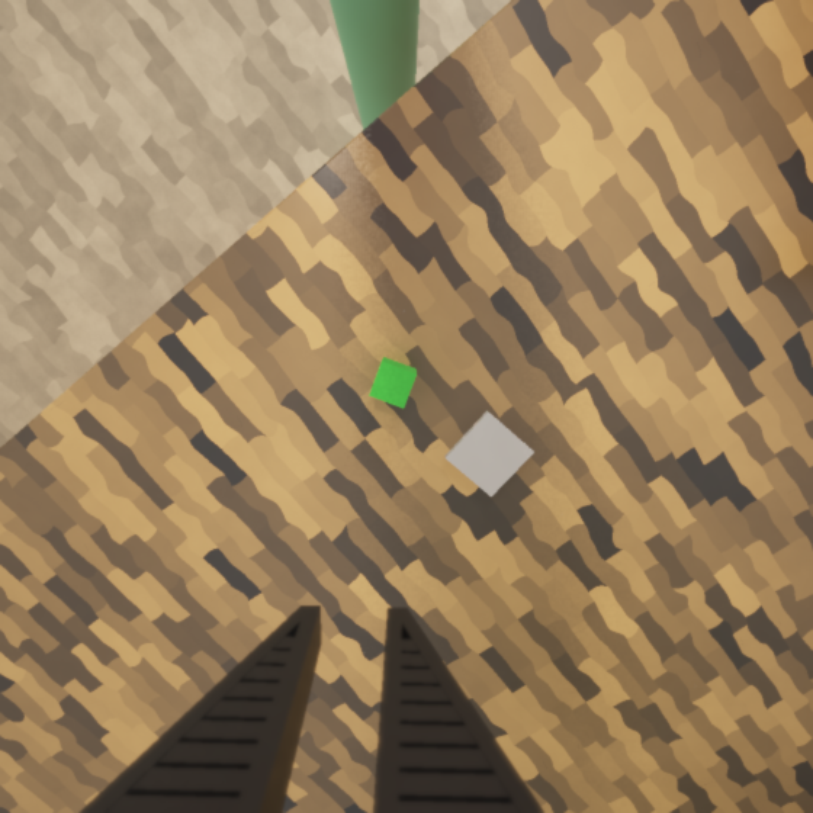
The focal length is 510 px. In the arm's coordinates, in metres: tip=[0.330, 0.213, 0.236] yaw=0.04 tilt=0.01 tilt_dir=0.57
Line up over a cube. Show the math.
Cube: pixel (394, 382)
Spot straight below the gripper: (391, 382)
Error right in the image ~ 0.002 m
Error up in the image ~ 0.000 m
Image right, in the arm's axes = (cos(yaw), sin(yaw)) = (cos(0.04), sin(0.04)) = (0.999, 0.040)
Image up, in the arm's axes = (-sin(yaw), cos(yaw)) = (-0.040, 0.999)
Move = error right * image right + error up * image up = 0.002 * (0.999, 0.040) + 0.000 * (-0.040, 0.999) = (0.002, 0.000) m
Goal = tip + move = (0.330, 0.213) + (0.002, 0.000) = (0.332, 0.213) m
Length of the move = sqrt(0.002**2 + 0.000**2) = 0.002 m
Already lined up (within 0.02 m)? 0.002 < 0.02, so yes
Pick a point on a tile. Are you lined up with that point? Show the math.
Tile: pixel (488, 453)
Spot straight below the gripper: (391, 382)
Error right in the image ~ 0.083 m
Error up in the image ~ -0.064 m
Image right, in the arm's axes = (cos(yaw), sin(yaw)) = (cos(0.04), sin(0.04)) = (0.999, 0.040)
Image up, in the arm's axes = (-sin(yaw), cos(yaw)) = (-0.040, 0.999)
Move = error right * image right + error up * image up = 0.083 * (0.999, 0.040) + (-0.064) * (-0.040, 0.999) = (0.085, -0.061) m
Goal = tip + move = (0.330, 0.213) + (0.085, -0.061) = (0.415, 0.152) m
Length of the move = sqrt(0.085**2 + (-0.061)**2) = 0.105 m
Lined up (within 0.02 m)? 0.105 >= 0.02, so no
